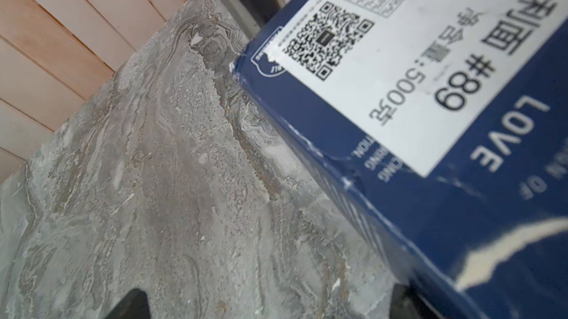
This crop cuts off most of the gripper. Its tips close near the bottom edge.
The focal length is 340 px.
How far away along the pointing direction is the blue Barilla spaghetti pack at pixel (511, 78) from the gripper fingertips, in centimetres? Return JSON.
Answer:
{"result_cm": 0.7}
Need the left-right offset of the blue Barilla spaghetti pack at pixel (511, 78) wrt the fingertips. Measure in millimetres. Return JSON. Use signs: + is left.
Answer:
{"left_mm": -52}
